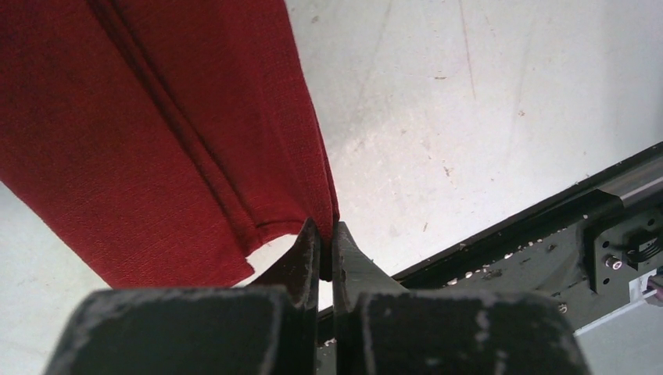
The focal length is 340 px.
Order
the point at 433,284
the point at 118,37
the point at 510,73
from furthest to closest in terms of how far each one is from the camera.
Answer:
1. the point at 433,284
2. the point at 510,73
3. the point at 118,37

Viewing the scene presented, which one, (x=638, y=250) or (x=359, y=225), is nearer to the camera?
(x=359, y=225)

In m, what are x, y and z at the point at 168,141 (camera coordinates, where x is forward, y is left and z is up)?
(0.163, 0.080, 0.023)

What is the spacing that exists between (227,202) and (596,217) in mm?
269

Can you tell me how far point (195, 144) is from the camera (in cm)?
16.8

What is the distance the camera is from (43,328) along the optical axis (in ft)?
0.630

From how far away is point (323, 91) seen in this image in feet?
0.583

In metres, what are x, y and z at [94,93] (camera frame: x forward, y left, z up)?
(0.148, 0.106, 0.043)

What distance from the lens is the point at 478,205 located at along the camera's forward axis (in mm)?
229

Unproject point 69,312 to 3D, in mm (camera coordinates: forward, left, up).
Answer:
(192, 152, -71)

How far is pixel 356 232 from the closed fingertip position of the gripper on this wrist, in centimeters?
6.9

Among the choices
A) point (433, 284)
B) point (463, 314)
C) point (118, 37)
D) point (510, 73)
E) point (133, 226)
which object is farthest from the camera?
point (433, 284)

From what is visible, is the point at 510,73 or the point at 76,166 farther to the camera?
the point at 510,73

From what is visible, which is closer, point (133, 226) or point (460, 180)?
point (133, 226)

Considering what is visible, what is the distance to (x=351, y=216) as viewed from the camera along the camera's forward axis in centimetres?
21.0

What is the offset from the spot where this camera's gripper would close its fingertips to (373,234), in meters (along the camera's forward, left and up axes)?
(0.069, -0.028, -0.012)

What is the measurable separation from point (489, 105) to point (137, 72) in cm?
19.1

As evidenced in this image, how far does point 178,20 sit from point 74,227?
0.366 feet

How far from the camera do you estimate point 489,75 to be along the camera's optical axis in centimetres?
19.5

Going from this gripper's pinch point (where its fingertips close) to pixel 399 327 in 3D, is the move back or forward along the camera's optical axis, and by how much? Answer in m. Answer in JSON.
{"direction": "back", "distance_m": 0.118}

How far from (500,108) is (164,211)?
202mm

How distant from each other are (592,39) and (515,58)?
5.2cm

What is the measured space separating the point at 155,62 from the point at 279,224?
10.1 centimetres

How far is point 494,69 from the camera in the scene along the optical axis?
19.5 centimetres

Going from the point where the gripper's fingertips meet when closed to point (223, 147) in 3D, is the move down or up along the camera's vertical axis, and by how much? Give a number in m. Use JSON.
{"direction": "up", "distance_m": 0.039}

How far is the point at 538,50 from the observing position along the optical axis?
0.196 metres

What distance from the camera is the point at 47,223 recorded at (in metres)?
0.161
